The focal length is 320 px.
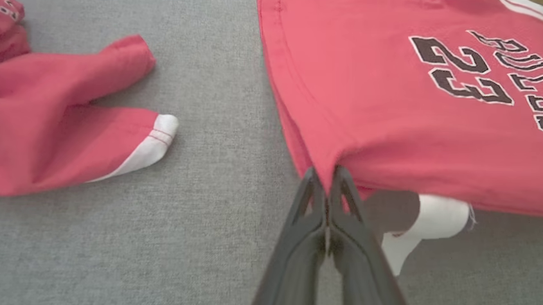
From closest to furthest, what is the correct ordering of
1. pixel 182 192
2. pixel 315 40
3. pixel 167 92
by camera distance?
pixel 182 192
pixel 167 92
pixel 315 40

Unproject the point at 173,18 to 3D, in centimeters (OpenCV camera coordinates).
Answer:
(-7.9, -11.0, 26.9)

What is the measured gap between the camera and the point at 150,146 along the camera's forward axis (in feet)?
0.609

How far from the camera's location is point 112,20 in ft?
0.857

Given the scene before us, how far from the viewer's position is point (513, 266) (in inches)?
7.20

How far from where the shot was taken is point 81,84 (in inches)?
7.13

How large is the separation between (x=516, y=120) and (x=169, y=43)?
284 mm

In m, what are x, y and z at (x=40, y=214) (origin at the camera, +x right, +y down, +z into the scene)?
(-0.116, 0.031, 0.177)

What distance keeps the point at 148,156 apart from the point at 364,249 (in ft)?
0.484

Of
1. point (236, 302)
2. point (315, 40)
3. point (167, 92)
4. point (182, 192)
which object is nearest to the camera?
point (236, 302)

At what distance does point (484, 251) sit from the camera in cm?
18.5

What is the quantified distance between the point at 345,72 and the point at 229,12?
11.9cm

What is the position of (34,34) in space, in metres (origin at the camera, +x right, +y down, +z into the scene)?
(-0.167, -0.084, 0.246)

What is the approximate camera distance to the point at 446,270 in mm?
179

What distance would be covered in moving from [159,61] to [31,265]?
0.143m

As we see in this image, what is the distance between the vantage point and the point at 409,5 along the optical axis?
33.0 cm

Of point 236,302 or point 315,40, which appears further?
point 315,40

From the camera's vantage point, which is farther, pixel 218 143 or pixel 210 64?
pixel 210 64

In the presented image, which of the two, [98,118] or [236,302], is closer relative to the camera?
[236,302]

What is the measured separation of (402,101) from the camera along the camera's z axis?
220 mm

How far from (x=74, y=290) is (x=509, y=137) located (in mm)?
274

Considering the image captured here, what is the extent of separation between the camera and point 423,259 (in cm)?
18.0

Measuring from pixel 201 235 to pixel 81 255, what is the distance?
0.185ft
